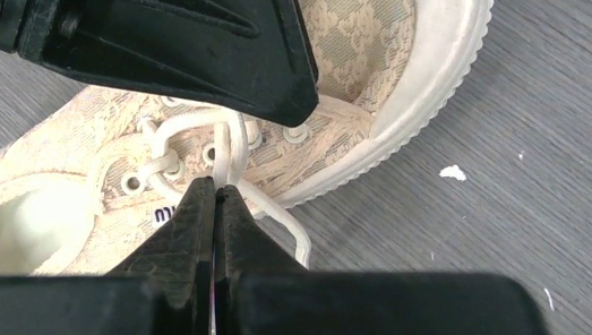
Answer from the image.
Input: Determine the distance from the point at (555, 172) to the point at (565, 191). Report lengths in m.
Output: roughly 0.009 m
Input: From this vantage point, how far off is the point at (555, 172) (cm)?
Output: It's about 21.7 cm away.
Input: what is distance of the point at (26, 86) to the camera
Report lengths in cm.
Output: Depth: 23.9 cm.
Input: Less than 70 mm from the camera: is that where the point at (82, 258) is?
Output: no
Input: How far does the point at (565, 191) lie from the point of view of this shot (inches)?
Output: Estimated at 8.6 in.
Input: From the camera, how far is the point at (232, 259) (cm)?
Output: The camera is 8.7 cm from the point at (232, 259).
